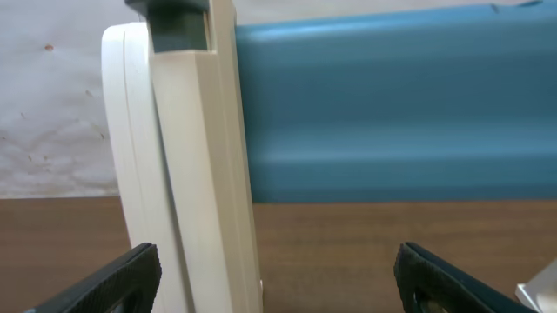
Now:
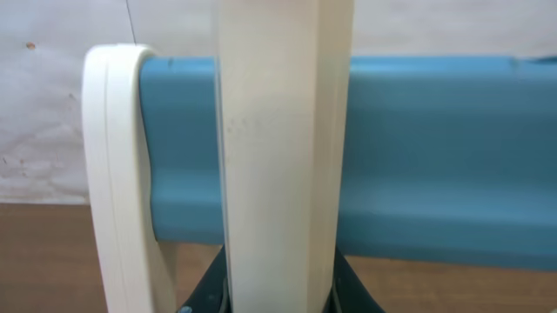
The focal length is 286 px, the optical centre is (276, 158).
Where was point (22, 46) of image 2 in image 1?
[38, 48]
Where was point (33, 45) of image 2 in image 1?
[51, 47]
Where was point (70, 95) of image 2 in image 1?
[86, 91]
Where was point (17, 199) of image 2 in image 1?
[43, 194]
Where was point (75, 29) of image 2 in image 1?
[89, 29]
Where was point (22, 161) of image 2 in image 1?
[45, 157]
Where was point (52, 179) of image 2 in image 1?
[74, 173]
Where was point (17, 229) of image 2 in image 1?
[46, 220]
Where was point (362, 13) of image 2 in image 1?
out of view
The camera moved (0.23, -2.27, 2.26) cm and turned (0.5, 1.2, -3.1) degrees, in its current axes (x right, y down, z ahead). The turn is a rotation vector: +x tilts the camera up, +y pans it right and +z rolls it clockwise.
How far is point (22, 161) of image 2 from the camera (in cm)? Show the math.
Match in image 1: (45, 157)
Lens distortion: small
Without the rotation = (45, 157) rotated by (-0.5, -1.2, 3.1) degrees = (35, 147)
Parallax in y = 147 - 161 = -14 px
Pixels from centre = 147 - 158 = -11 px
Depth = (focal length * move down - pixels from centre * move ahead) / parallax = (286 * (-2.27) - (-11) * 2.26) / (-14) = (-649.22 - (-24.86)) / (-14) = -624.36 / (-14) = 44.6 cm
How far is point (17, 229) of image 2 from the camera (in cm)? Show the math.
Match in image 1: (46, 220)
Lens distortion: small
Without the rotation = (46, 220) rotated by (-0.5, -1.2, 3.1) degrees = (32, 211)
Parallax in y = 211 - 229 = -18 px
Pixels from centre = 211 - 158 = 53 px
Depth = (focal length * move down - pixels from centre * move ahead) / parallax = (286 * (-2.27) - 53 * 2.26) / (-18) = (-649.22 - 119.78) / (-18) = -769 / (-18) = 42.7 cm
